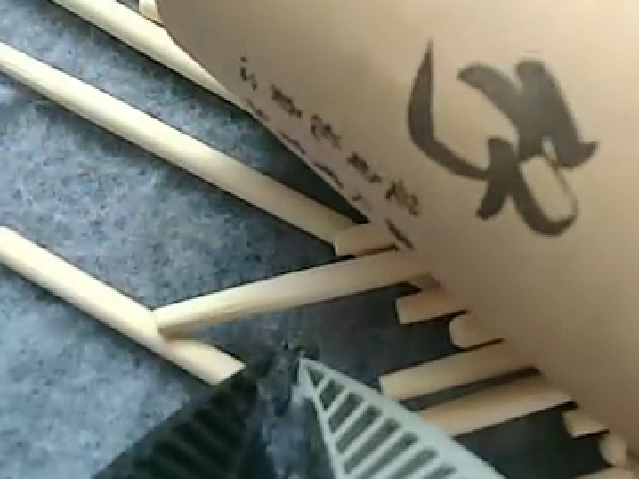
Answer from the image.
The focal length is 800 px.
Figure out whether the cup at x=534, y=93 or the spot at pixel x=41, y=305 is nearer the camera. cup at x=534, y=93
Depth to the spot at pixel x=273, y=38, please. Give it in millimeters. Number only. 100
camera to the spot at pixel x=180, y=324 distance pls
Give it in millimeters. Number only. 135
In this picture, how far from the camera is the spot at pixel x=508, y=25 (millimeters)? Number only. 82
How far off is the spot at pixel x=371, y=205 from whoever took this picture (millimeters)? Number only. 102
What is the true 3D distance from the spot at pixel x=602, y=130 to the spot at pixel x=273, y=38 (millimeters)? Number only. 42
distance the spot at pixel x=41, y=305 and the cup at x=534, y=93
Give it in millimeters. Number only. 94
